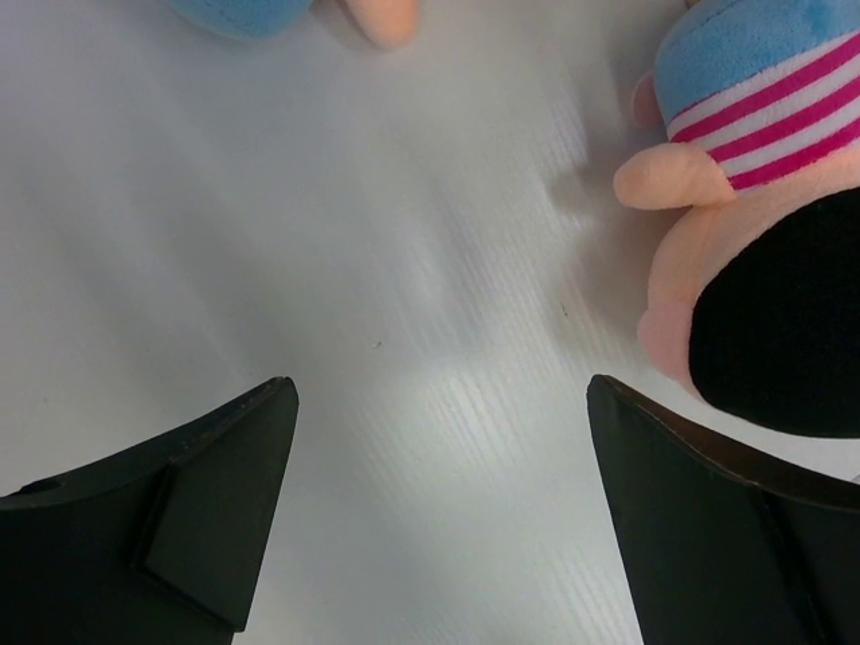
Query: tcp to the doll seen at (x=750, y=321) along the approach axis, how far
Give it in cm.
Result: 3.3 centimeters
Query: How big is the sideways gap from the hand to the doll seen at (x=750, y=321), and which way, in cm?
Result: Right by 10.5 centimeters
